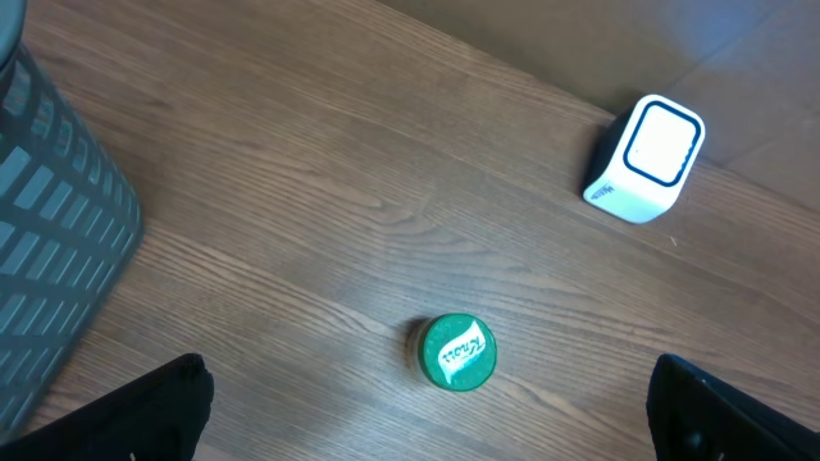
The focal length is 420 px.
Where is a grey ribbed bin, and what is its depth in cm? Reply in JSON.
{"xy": [69, 206], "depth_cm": 26.3}
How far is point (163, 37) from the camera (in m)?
0.469
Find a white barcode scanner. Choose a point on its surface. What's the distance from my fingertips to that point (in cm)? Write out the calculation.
Where the fingertips would meet: pixel (406, 378), depth ≈ 9.5 cm
White barcode scanner: pixel (650, 142), depth ≈ 46.4 cm
Ahead = object depth - fingertip depth = 46.4 - 9.5 = 36.9 cm
Right of the fingertips ≈ 27.0 cm
Down from the fingertips ≈ -13.4 cm
Total distance = √(ahead² + right² + down²) = √(36.9² + 27.0² + (-13.4)²) = 47.6 cm
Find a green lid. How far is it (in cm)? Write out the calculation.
Location: (456, 341)
Edge pixels: (418, 352), (496, 352)
Apparent size = 496 - 418 = 78 px
Physical size ≈ 6.8 cm
Distance from the camera = focal length × physical size / apparent size = 420 × 6.8 / 78 = 36.6 cm
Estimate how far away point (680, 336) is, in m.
0.492
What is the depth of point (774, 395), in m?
0.495
